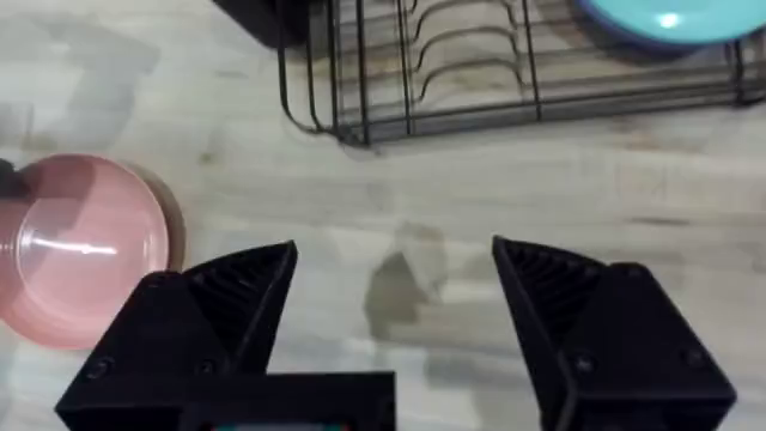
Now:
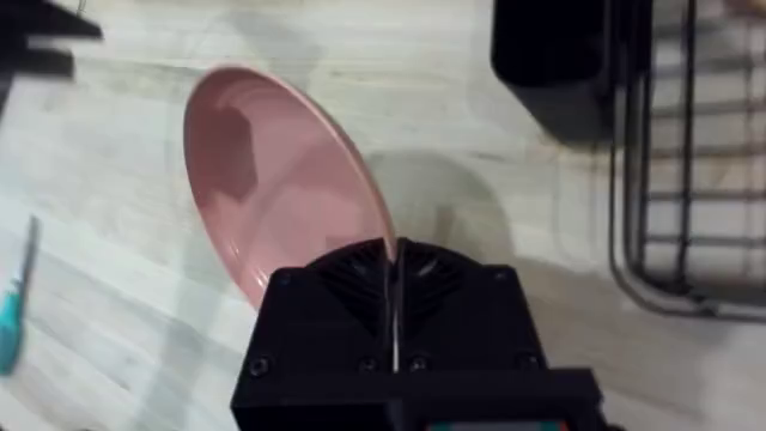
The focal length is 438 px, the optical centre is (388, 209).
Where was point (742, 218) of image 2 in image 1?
[398, 89]
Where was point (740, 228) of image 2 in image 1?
[397, 96]
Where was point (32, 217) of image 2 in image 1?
out of view
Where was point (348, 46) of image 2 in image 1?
out of view
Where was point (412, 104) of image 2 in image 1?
[163, 39]
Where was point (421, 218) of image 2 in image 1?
[184, 132]
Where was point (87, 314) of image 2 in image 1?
out of view
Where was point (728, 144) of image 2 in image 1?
[385, 42]
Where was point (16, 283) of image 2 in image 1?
out of view
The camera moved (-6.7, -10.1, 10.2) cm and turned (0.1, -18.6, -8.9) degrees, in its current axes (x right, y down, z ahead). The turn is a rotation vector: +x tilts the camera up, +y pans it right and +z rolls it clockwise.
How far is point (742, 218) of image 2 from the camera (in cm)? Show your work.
Match in image 1: (398, 89)
Lens distortion: small
Without the rotation = (398, 89) rotated by (-0.1, 18.6, 8.9) degrees = (566, 96)
Shift in x = 566 - 742 = -176 px
Pixels from centre = 566 - 388 = 178 px
Depth = (focal length × move right - pixels from centre × move ahead) / shift = (438 × (-6.7) - 178 × 10.2) / (-176) = (-2934.6 - 1815.6) / (-176) = -4750.2 / (-176) = 27.0 cm
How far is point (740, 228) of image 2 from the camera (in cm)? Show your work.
Match in image 1: (397, 96)
Lens distortion: small
Without the rotation = (397, 96) rotated by (-0.1, 18.6, 8.9) degrees = (564, 104)
Shift in x = 564 - 740 = -176 px
Pixels from centre = 564 - 388 = 176 px
Depth = (focal length × move right - pixels from centre × move ahead) / shift = (438 × (-6.7) - 176 × 10.2) / (-176) = (-2934.6 - 1795.2) / (-176) = -4729.8 / (-176) = 26.9 cm
